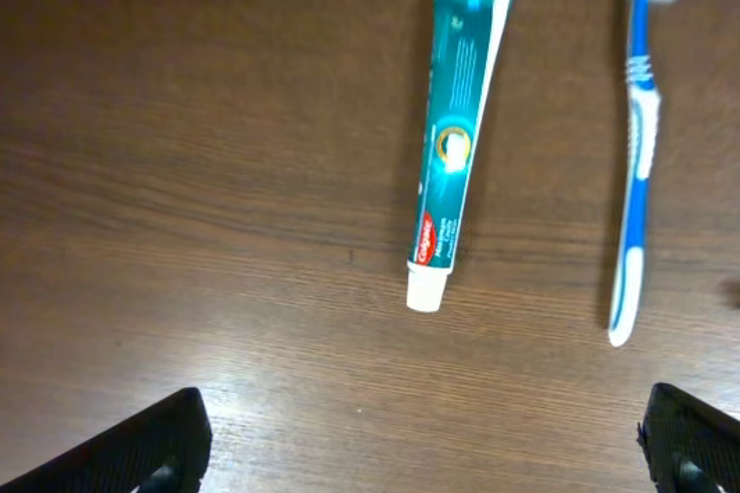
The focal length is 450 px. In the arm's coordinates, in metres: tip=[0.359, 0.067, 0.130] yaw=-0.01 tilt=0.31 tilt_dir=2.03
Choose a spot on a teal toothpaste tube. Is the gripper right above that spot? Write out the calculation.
Teal toothpaste tube: at (461, 109)
Where the gripper would land: (467, 269)
Error right in the image ≈ -0.003 m
Error up in the image ≈ 0.075 m
Image right, in the arm's axes = (cos(yaw), sin(yaw)) = (cos(-0.01), sin(-0.01)) = (1.000, -0.010)
Image up, in the arm's axes = (-sin(yaw), cos(yaw)) = (0.010, 1.000)
Move = error right * image right + error up * image up = -0.003 * (1.000, -0.010) + 0.075 * (0.010, 1.000) = (-0.002, 0.075) m
New position = tip + move = (0.359, 0.067) + (-0.002, 0.075) = (0.357, 0.142) m
Length of the move = sqrt((-0.002)^2 + 0.075^2) = 0.075 m
Lined up (within 0.02 m)? 0.075 >= 0.02, so no
